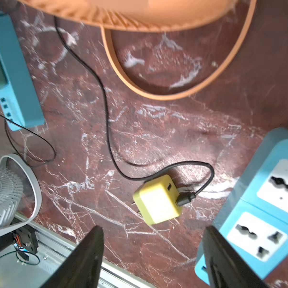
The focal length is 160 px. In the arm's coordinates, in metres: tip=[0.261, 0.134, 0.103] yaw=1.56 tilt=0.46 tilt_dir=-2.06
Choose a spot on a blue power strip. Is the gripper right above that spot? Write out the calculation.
Blue power strip: pixel (285, 197)
Going straight down, the gripper lands at: (189, 170)
Offset right in the picture ≈ 0.077 m
Offset up in the picture ≈ 0.007 m, after correcting for the viewing angle (in raw pixels, the point is below the landing spot)
Picture right, in the arm's axes = (cos(yaw), sin(yaw)) = (cos(1.56), sin(1.56)) = (0.011, 1.000)
Picture up, in the arm's axes = (-sin(yaw), cos(yaw)) = (-1.000, 0.011)
Move = offset right × picture right + offset up × picture up = 0.077 × (0.011, 1.000) + 0.007 × (-1.000, 0.011) = (-0.006, 0.077) m
Goal = tip + move = (0.261, 0.134) + (-0.006, 0.077) = (0.255, 0.211) m
Length of the move = √((-0.006)² + 0.077²) = 0.077 m
Lined up (within 0.02 m)? 0.077 ≥ 0.02, so no
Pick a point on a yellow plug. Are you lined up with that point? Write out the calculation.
Yellow plug: pixel (158, 199)
Going straight down, the gripper lands at: (189, 170)
Offset right in the picture ≈ -0.027 m
Offset up in the picture ≈ -0.027 m
Picture right, in the arm's axes = (cos(yaw), sin(yaw)) = (cos(1.56), sin(1.56)) = (0.011, 1.000)
Picture up, in the arm's axes = (-sin(yaw), cos(yaw)) = (-1.000, 0.011)
Move = offset right × picture right + offset up × picture up = -0.027 × (0.011, 1.000) + (-0.027) × (-1.000, 0.011) = (0.027, -0.027) m
Goal = tip + move = (0.261, 0.134) + (0.027, -0.027) = (0.288, 0.107) m
Length of the move = √(0.027² + (-0.027)²) = 0.038 m
Lined up (within 0.02 m)? 0.038 ≥ 0.02, so no
